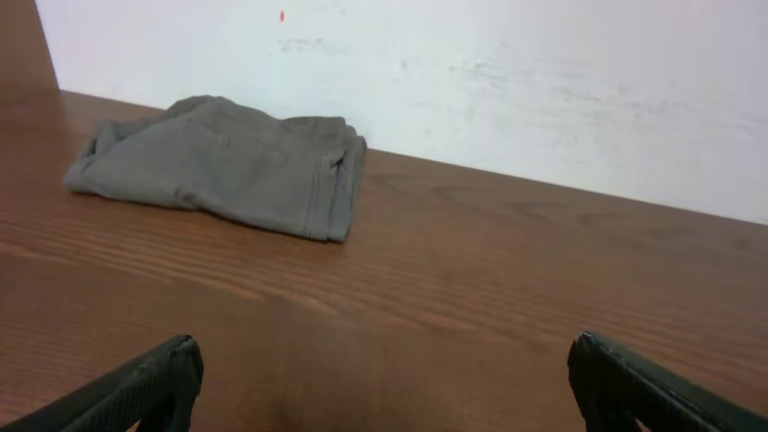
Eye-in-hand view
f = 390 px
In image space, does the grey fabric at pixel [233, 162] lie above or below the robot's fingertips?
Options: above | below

above

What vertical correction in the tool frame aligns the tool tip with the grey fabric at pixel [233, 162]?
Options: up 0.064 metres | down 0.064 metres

down 0.064 metres

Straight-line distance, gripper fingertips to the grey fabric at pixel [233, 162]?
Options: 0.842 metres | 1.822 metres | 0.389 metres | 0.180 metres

0.389 metres

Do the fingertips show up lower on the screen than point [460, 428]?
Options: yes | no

no

